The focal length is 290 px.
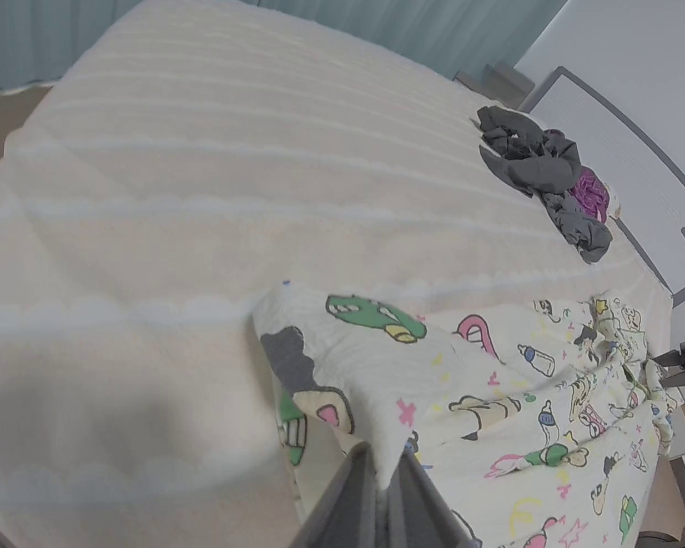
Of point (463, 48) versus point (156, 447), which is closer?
point (156, 447)

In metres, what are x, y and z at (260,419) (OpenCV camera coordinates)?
(-0.039, 0.066, 0.121)

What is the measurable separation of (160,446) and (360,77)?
641 millimetres

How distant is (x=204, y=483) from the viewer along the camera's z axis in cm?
9.6

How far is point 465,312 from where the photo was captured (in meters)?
0.204

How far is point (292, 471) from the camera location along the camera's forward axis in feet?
0.354

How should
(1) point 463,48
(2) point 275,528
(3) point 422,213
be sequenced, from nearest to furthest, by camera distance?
(2) point 275,528, (3) point 422,213, (1) point 463,48

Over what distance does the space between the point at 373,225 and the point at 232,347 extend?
14.8 centimetres

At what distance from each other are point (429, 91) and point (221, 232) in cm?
80.4

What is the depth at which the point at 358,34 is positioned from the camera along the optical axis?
3.807 ft

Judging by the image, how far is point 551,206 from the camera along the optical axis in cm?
50.2

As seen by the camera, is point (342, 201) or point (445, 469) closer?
point (445, 469)

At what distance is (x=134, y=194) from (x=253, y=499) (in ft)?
0.626

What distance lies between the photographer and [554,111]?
1.328 metres

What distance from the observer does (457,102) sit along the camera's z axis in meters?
0.810

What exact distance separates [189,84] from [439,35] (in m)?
1.625

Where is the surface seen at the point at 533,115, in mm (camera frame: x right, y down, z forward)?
(1170, -1037, 1458)

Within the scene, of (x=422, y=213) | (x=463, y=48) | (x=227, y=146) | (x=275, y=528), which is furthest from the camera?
(x=463, y=48)

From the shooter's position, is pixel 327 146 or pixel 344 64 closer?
pixel 327 146

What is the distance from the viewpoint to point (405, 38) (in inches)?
48.88

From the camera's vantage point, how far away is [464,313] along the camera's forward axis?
200 mm

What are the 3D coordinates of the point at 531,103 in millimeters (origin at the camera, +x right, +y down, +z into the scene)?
(1168, -1127, 1462)

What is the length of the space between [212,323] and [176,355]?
2.4 centimetres
